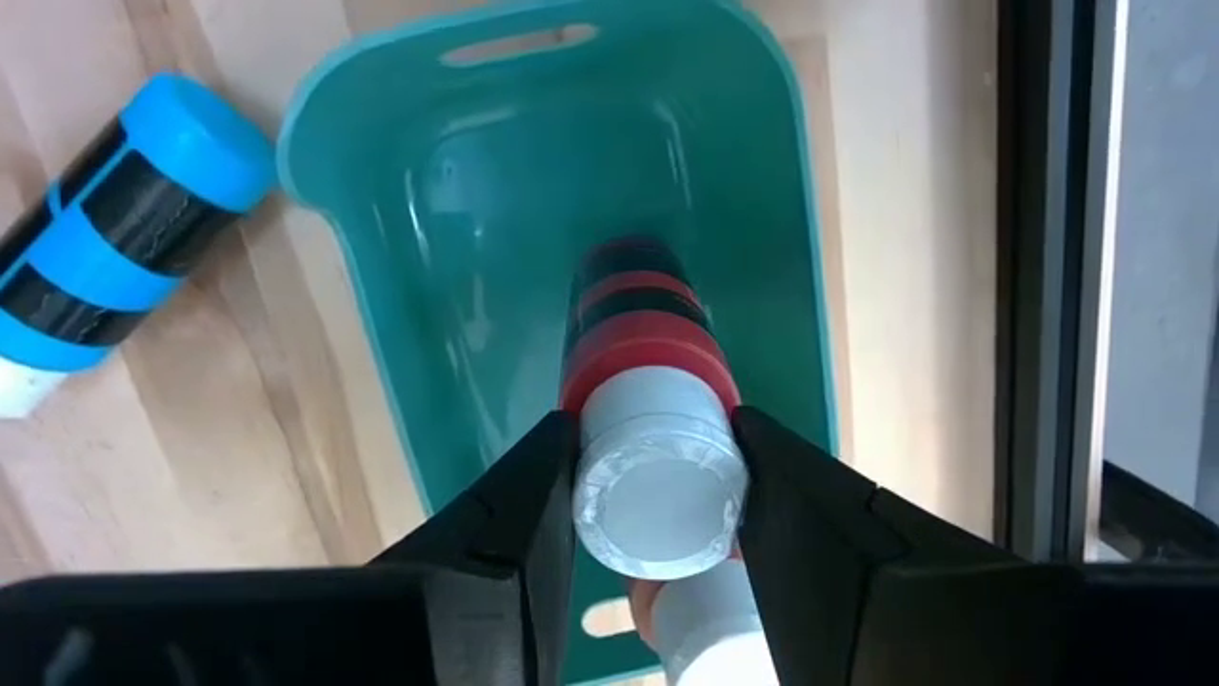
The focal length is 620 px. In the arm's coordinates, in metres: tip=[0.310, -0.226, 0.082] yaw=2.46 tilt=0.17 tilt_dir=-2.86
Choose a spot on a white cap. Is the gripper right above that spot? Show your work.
White cap: pixel (661, 475)
Where the gripper would land: (666, 444)
Gap right in the image ≈ -0.004 m
Gap up in the image ≈ 0.003 m
Image right, in the arm's axes = (cos(yaw), sin(yaw)) = (cos(2.46), sin(2.46)) = (-0.777, 0.630)
Image up, in the arm's axes = (-sin(yaw), cos(yaw)) = (-0.630, -0.777)
Move = gap right × image right + gap up × image up = -0.004 × (-0.777, 0.630) + 0.003 × (-0.630, -0.777) = (0.001, -0.005) m
Goal = tip + move = (0.310, -0.226) + (0.001, -0.005) = (0.311, -0.231) m
Distance to move = √(0.001² + (-0.005)²) = 0.005 m
Lined up (within 0.02 m)? 0.005 < 0.02, so yes
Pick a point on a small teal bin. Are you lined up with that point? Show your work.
Small teal bin: pixel (480, 159)
Where the gripper would land: (666, 444)
Gap right in the image ≈ -0.038 m
Gap up in the image ≈ 0.054 m
Image right, in the arm's axes = (cos(yaw), sin(yaw)) = (cos(2.46), sin(2.46)) = (-0.777, 0.630)
Image up, in the arm's axes = (-sin(yaw), cos(yaw)) = (-0.630, -0.777)
Move = gap right × image right + gap up × image up = -0.038 × (-0.777, 0.630) + 0.054 × (-0.630, -0.777) = (-0.004, -0.066) m
Goal = tip + move = (0.310, -0.226) + (-0.004, -0.066) = (0.306, -0.292) m
Distance to move = √((-0.004)² + (-0.066)²) = 0.066 m
Lined up (within 0.02 m)? 0.066 ≥ 0.02, so no
